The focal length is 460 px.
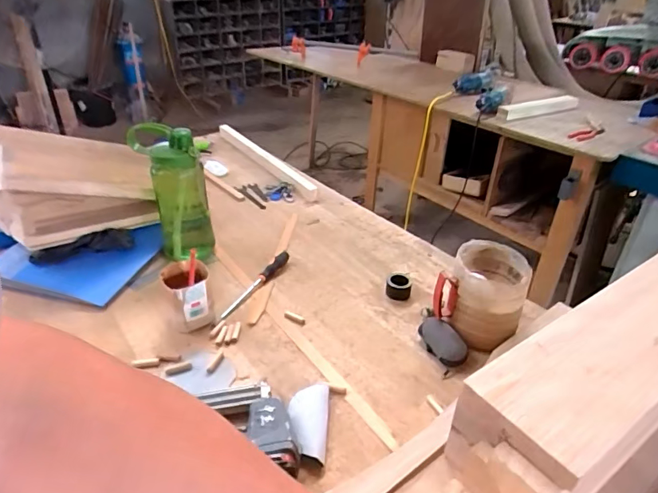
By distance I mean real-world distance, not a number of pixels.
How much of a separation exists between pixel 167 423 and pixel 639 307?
55.3 centimetres

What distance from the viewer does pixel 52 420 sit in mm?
204

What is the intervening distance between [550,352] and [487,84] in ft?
6.082

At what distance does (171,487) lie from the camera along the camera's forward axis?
22.0 cm

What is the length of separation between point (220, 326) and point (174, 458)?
56.2 cm

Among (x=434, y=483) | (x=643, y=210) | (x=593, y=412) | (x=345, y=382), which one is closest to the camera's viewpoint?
(x=593, y=412)

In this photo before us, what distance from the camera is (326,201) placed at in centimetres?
116.5

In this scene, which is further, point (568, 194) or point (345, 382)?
point (568, 194)

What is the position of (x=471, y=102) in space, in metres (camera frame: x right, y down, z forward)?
(0.633, -0.641, 2.036)

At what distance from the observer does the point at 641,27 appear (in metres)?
1.946

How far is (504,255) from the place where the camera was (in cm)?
78.9

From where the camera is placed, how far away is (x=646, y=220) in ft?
4.852

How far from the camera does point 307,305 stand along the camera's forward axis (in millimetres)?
828

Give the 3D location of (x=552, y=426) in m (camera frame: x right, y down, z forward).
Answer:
(0.200, 0.161, 0.418)

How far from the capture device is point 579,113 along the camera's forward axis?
1.913 metres

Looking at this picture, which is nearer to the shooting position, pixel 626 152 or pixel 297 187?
pixel 297 187

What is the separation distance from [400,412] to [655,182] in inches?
52.50

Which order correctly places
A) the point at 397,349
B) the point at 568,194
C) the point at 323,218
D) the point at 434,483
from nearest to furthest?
the point at 434,483 < the point at 397,349 < the point at 323,218 < the point at 568,194

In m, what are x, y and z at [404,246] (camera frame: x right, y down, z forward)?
(0.165, 0.000, 1.012)

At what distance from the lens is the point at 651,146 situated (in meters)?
1.507

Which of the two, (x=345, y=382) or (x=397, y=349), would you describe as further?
(x=397, y=349)

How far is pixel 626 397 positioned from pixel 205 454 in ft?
1.326

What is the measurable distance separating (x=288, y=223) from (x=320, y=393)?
1.605 ft
